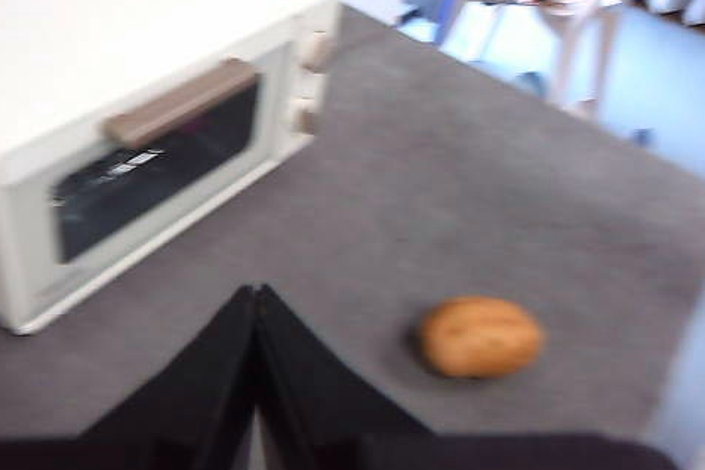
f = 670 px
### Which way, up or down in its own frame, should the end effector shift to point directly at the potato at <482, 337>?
Down

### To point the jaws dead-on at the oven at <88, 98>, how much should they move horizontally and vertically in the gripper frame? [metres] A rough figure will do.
Left by 0.11 m, down by 0.04 m

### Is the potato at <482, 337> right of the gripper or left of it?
Right

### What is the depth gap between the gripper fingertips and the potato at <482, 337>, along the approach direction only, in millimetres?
339 mm

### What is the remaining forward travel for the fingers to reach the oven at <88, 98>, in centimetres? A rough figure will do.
32 cm

